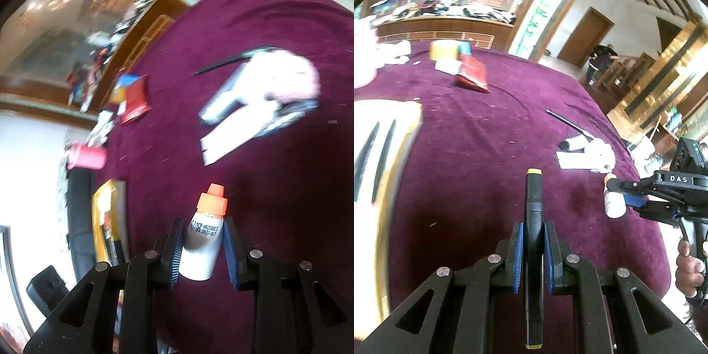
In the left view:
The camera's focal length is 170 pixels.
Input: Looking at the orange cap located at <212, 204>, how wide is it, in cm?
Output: 2.0 centimetres
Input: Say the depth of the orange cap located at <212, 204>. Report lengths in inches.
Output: 4.6 inches
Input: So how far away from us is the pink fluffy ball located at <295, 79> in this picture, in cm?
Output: 10.7 centimetres
